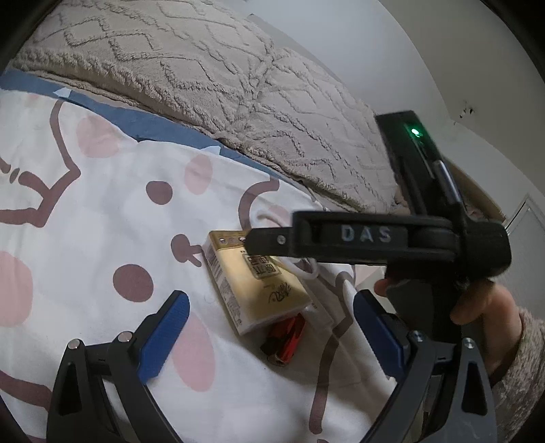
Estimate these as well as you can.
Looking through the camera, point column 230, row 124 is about 15 inches away.
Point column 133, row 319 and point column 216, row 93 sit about 16 inches from each other.
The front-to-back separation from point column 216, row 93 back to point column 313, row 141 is 6 inches.
